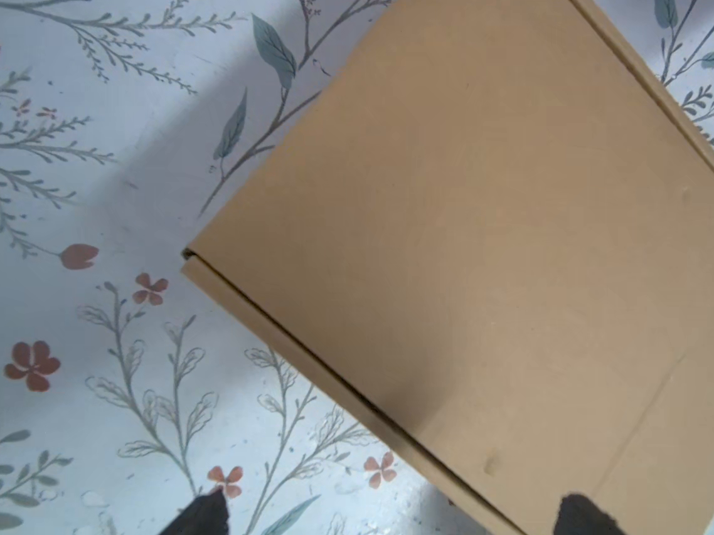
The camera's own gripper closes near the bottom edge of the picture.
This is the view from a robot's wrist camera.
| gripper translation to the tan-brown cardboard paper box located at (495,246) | 0.031 meters to the right, 0.035 meters up and 0.063 meters forward. |
